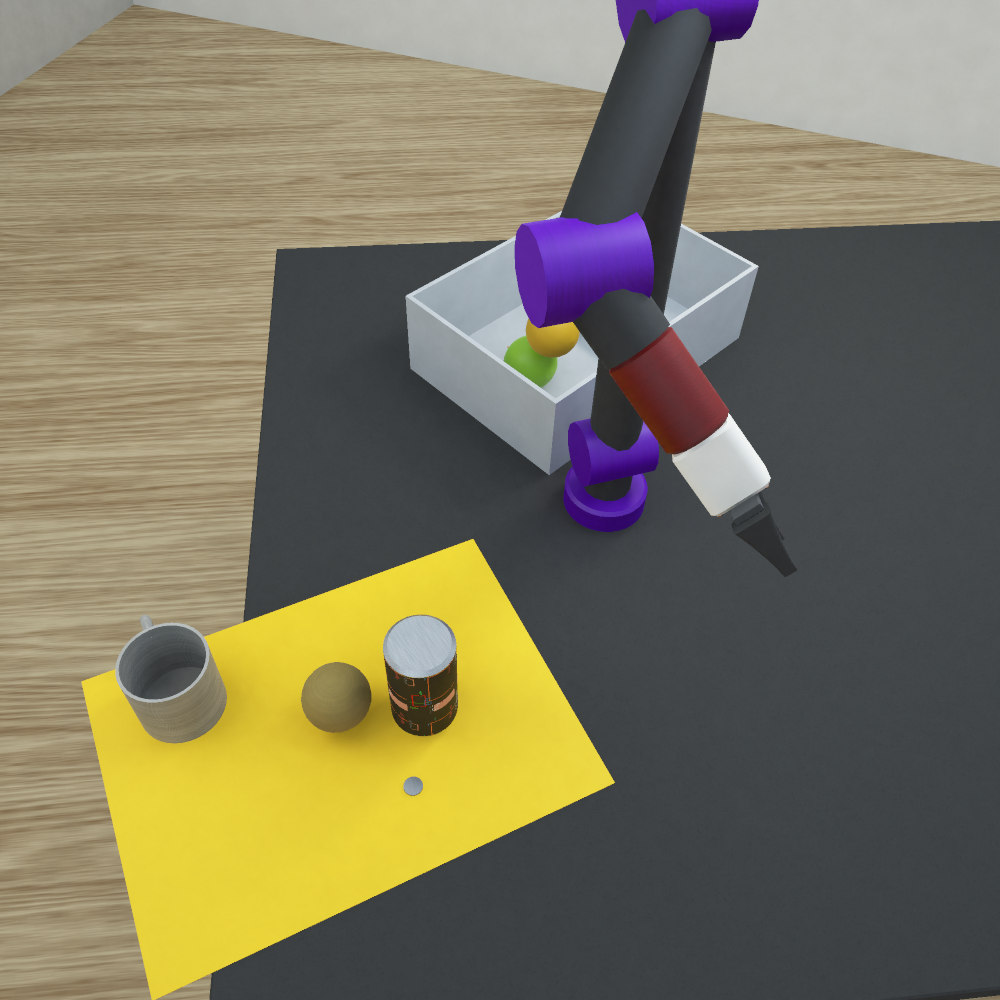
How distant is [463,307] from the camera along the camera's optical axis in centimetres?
125.5

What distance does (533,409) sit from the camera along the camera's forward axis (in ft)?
3.576

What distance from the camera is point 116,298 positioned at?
108.59 inches

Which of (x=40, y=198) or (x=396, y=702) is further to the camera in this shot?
(x=40, y=198)

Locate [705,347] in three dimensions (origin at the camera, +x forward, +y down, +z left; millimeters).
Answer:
(1253, -203, -274)

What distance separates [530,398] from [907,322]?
624 millimetres

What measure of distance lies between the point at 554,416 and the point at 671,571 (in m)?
0.218

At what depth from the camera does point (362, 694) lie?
887 millimetres

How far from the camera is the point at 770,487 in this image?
3.729 feet

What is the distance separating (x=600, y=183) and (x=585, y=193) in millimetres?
12

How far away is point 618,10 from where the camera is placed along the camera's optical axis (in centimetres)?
70.3

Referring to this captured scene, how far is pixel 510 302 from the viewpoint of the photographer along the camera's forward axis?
1.325 metres

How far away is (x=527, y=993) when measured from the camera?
2.535ft

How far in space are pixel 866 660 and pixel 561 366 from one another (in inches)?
21.20

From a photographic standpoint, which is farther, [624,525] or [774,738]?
[624,525]

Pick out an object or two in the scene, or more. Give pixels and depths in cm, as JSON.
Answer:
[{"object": "mug", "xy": [165, 675], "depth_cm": 94.9}, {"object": "ball", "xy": [336, 697], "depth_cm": 87.3}]

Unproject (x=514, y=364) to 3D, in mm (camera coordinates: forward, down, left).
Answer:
(1187, -171, -18)

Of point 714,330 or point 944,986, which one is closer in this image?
point 944,986
